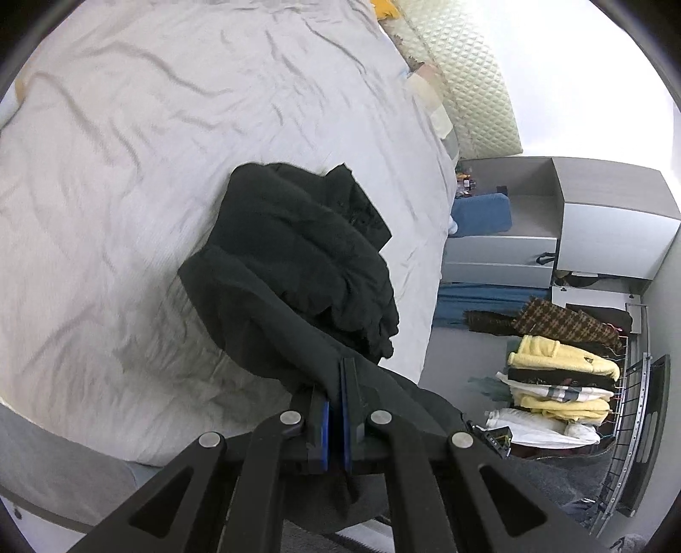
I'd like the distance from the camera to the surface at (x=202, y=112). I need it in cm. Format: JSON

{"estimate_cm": 33.6}

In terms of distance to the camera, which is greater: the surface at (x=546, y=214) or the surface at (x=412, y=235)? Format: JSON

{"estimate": "surface at (x=546, y=214)"}

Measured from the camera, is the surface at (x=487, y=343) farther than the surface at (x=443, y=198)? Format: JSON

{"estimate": true}

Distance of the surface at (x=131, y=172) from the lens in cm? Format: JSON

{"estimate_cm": 26.8}

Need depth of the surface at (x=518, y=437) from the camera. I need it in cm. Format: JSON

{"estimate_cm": 105.6}

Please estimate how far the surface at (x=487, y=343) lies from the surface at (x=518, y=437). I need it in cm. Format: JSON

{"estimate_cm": 114.1}

